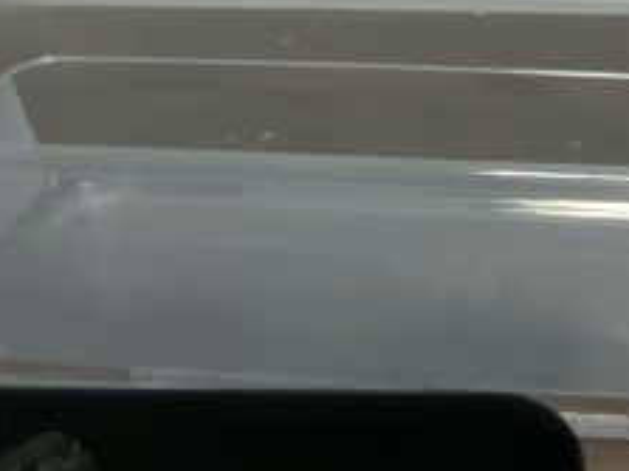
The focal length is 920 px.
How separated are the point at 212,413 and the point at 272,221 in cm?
6.0

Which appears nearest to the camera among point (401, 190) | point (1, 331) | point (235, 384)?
point (401, 190)

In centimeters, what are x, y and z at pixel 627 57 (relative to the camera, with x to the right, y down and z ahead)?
(12.7, -7.2, 35.4)

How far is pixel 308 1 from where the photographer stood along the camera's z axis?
391mm

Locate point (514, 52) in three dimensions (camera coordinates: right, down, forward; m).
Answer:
(0.083, -0.076, 0.372)

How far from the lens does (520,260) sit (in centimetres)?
27.9

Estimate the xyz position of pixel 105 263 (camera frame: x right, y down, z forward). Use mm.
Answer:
(-67, 9, 330)

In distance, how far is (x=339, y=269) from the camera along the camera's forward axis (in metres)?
0.302

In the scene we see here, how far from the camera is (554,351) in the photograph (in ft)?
0.992

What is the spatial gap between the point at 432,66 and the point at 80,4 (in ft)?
0.497

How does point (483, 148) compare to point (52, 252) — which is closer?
point (52, 252)

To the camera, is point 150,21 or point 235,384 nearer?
point 235,384

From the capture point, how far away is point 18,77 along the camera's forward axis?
42.3cm

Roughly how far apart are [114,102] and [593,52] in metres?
0.214

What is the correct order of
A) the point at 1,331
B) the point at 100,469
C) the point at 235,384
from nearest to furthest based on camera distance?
the point at 100,469 → the point at 235,384 → the point at 1,331

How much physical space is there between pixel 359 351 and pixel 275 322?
3.0 centimetres

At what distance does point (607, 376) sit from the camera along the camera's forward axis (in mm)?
305

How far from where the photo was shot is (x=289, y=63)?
40.6 centimetres

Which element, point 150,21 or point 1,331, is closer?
point 1,331

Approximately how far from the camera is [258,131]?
0.428 m

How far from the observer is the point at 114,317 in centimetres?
34.9

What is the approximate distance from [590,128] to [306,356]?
153mm
